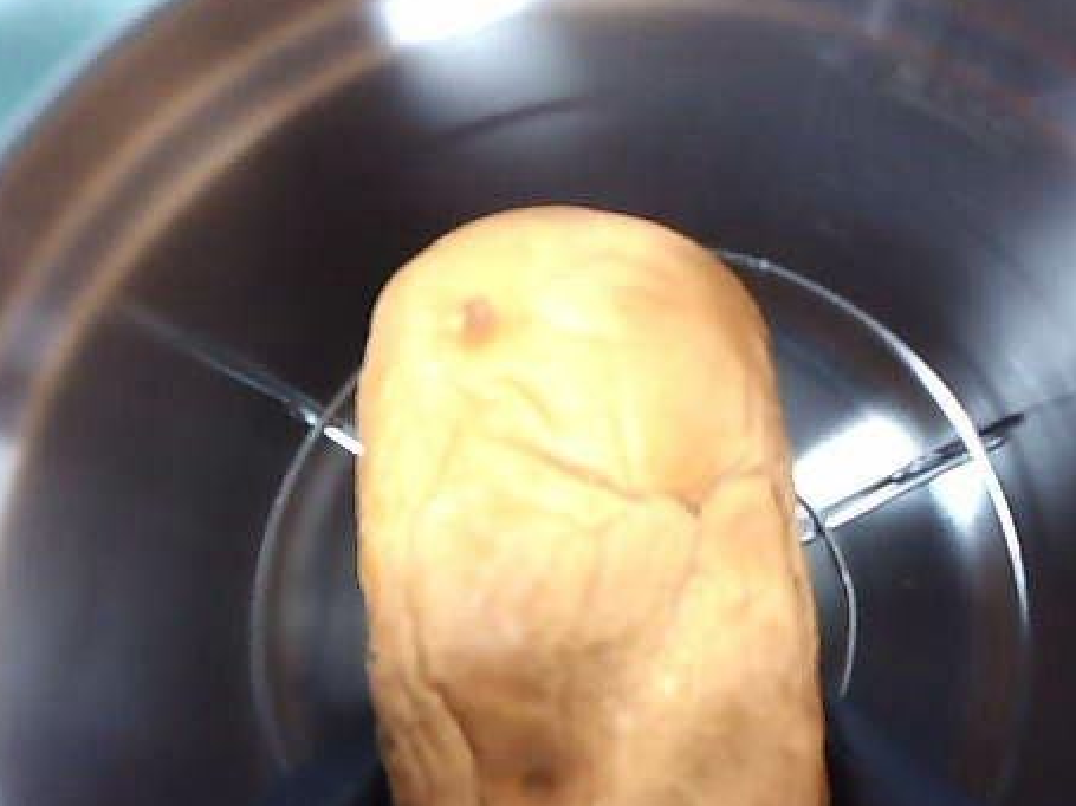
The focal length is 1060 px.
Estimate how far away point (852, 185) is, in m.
0.137
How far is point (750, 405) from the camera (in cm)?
10.7
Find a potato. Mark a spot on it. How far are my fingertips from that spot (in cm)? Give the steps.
Where the fingertips would meet: pixel (616, 727), depth: about 12.3 cm
Potato: pixel (585, 618), depth: about 9.5 cm
Forward = object depth - fingertip depth = 9.5 - 12.3 = -2.8 cm
Right of the fingertips: about -0.3 cm
Down from the fingertips: about -1.7 cm
Straight-line distance = sqrt(forward^2 + right^2 + down^2) = sqrt((-2.8)^2 + (-0.3)^2 + (-1.7)^2) = 3.3 cm
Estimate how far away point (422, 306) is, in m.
0.108
